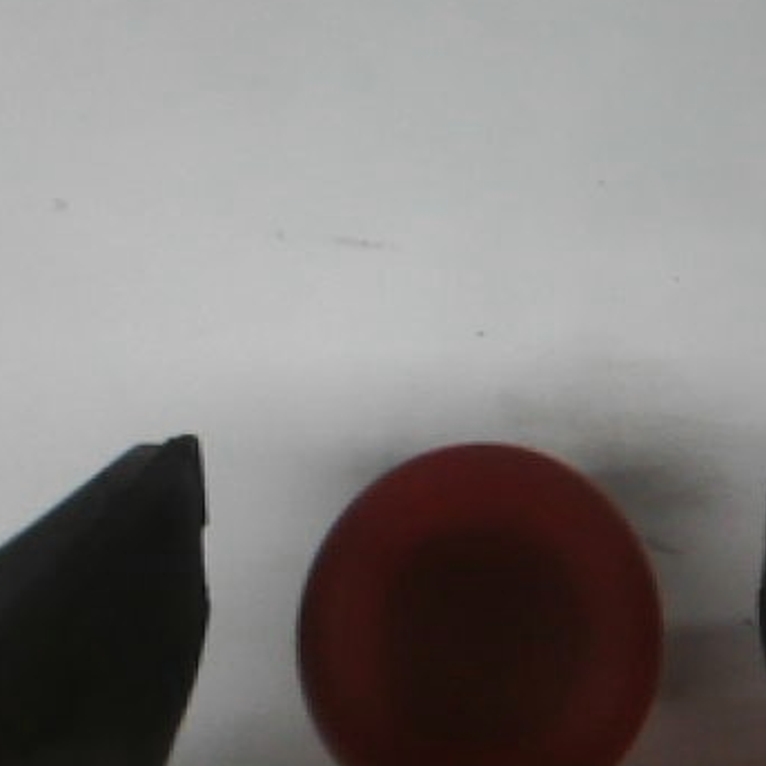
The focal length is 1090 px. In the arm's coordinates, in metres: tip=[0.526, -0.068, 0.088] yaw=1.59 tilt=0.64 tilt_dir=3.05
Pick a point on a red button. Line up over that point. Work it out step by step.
Red button: pixel (479, 611)
Spot straight below the gripper: (480, 572)
Gap right in the image ≈ -0.001 m
Gap up in the image ≈ -0.004 m
Image right, in the arm's axes = (cos(yaw), sin(yaw)) = (cos(1.59), sin(1.59)) = (-0.019, 1.000)
Image up, in the arm's axes = (-sin(yaw), cos(yaw)) = (-1.000, -0.019)
Move = gap right · image right + gap up · image up = -0.001 · (-0.019, 1.000) + (-0.004) · (-1.000, -0.019) = (0.004, -0.001) m
Target = tip + move = (0.526, -0.068) + (0.004, -0.001) = (0.530, -0.069) m
Distance to move = √(0.004² + (-0.001)²) = 0.004 m
Lined up to begin with (within 0.02 m)? 0.004 < 0.02, so yes
